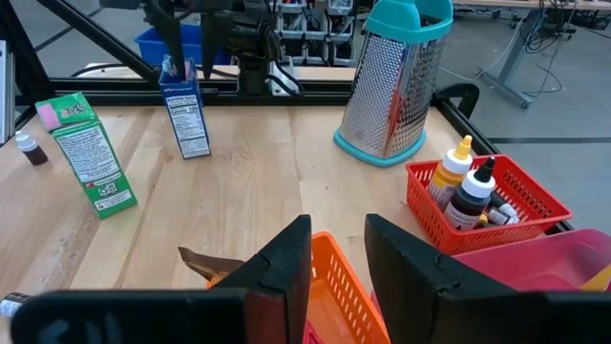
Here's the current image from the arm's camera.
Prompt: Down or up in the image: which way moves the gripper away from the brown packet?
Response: up

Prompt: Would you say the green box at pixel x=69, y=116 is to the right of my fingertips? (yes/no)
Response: no

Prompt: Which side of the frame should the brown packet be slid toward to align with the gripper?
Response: right

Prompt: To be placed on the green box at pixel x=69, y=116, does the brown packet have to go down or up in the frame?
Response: up

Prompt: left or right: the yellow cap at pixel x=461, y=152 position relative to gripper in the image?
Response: right

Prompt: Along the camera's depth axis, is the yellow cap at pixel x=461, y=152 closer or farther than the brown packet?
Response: farther

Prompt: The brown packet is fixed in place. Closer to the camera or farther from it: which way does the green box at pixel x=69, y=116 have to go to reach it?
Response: closer

